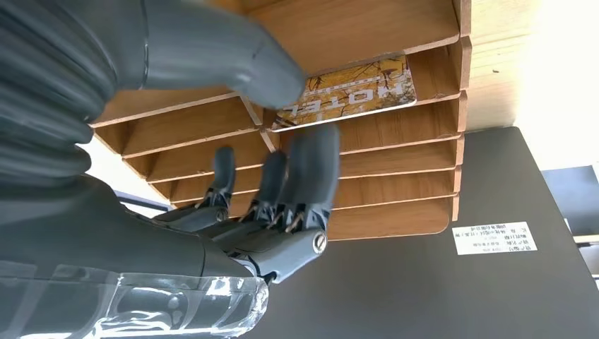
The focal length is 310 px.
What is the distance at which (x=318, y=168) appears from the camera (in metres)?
0.136

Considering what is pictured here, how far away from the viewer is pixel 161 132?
0.188 m

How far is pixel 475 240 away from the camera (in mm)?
285

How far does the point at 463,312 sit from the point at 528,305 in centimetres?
4.9

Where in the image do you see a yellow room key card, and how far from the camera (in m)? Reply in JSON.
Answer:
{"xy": [354, 92], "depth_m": 0.120}

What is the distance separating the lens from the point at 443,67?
14.4cm

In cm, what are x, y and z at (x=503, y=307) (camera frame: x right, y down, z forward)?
(16.8, 11.0, 24.6)

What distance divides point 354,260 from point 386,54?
0.798ft

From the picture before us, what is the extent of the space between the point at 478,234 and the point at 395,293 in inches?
3.80

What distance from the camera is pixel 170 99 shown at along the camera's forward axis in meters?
0.158

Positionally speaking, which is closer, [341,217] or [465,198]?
[341,217]

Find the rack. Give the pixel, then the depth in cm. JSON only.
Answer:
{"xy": [395, 186], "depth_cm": 19.7}

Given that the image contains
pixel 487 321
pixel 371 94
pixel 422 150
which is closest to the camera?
pixel 371 94

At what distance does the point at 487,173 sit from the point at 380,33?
0.261 m

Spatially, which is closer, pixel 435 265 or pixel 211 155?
pixel 211 155

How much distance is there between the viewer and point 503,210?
0.290 metres

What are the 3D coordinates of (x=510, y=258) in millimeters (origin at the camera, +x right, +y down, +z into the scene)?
(186, 75, 265)

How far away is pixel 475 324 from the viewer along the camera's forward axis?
247 mm

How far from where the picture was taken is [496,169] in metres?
0.319
